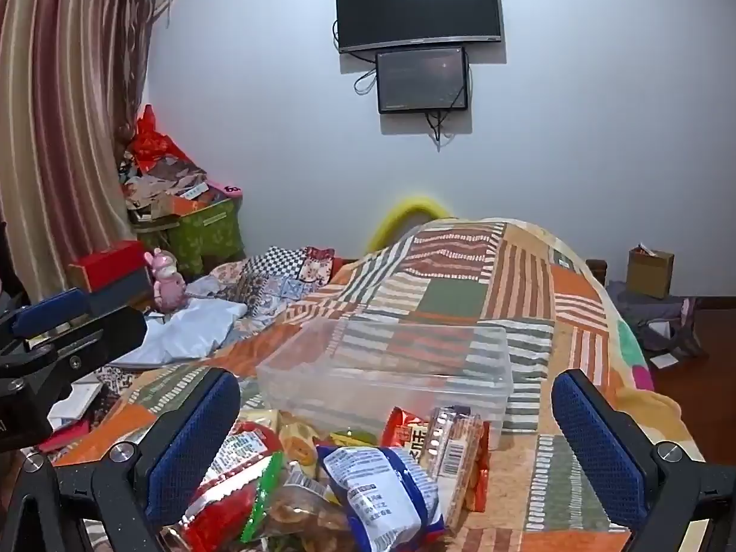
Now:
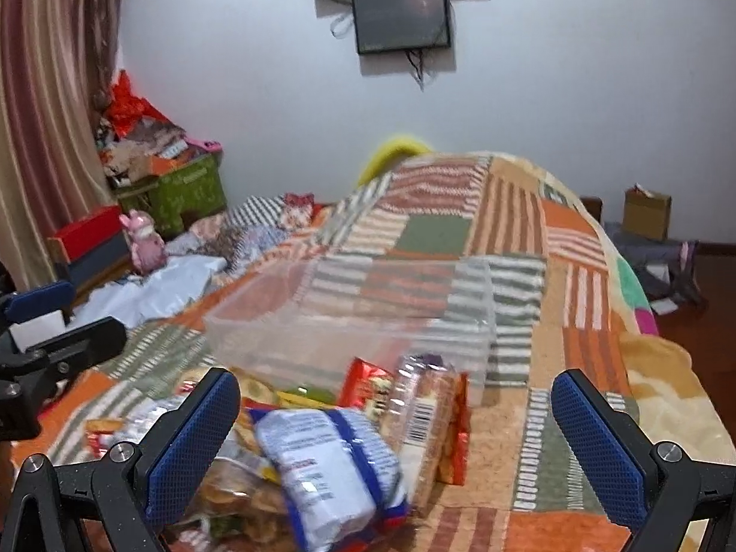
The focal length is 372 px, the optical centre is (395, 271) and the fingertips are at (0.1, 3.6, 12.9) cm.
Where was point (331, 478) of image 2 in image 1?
[388, 498]
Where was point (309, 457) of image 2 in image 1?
[370, 482]
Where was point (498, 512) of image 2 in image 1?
[513, 532]
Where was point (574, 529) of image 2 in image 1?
[574, 544]
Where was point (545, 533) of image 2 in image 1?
[552, 546]
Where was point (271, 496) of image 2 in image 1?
[335, 516]
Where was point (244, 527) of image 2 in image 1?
[302, 544]
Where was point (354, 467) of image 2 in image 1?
[405, 491]
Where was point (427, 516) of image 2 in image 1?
[456, 535]
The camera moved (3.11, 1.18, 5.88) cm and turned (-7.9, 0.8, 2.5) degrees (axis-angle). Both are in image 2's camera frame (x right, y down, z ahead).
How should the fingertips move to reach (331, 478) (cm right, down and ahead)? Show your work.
In image 1: (388, 498)
Lens distortion: too large to triangulate
Depth ≈ 16.5 cm
Right of the camera ≈ -3.2 cm
Down from the camera ≈ 10.5 cm
Offset = (right, down, depth) - fingertips = (-3.2, 10.5, 16.5) - (0.1, 3.6, 12.9) = (-3.3, 6.9, 3.6) cm
Would the fingertips close on that exact spot? no
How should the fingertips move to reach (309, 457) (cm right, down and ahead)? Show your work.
In image 1: (370, 482)
Lens distortion: too large to triangulate
Depth ≈ 17.2 cm
Right of the camera ≈ -4.5 cm
Down from the camera ≈ 9.6 cm
Offset = (right, down, depth) - fingertips = (-4.5, 9.6, 17.2) - (0.1, 3.6, 12.9) = (-4.6, 6.0, 4.3) cm
Would the fingertips close on that exact spot? no
